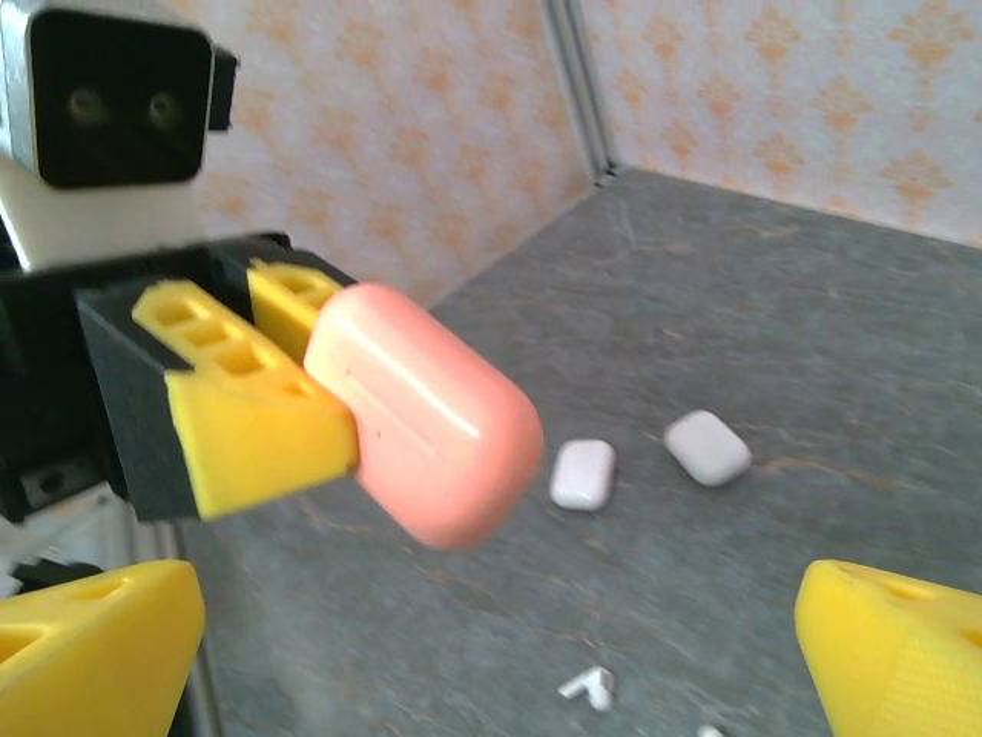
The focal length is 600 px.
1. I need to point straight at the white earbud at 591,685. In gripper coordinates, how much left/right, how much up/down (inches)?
2.2 in right, 10.2 in down
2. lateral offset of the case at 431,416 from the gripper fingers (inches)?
0.5 in left
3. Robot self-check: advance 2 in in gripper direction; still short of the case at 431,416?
No
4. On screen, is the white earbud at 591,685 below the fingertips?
Yes
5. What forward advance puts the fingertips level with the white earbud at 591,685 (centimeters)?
16.9 cm
